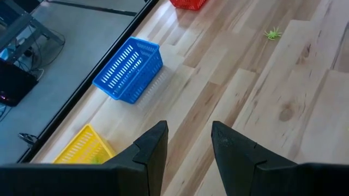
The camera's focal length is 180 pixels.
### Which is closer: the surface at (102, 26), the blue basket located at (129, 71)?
blue basket located at (129, 71)

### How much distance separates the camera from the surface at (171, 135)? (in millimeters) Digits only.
341

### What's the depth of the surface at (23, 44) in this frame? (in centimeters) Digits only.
261.0

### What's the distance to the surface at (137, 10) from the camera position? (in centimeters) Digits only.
236.9

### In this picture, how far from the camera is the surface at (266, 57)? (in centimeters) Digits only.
34.2

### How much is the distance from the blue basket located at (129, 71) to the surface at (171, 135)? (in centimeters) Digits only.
22.8

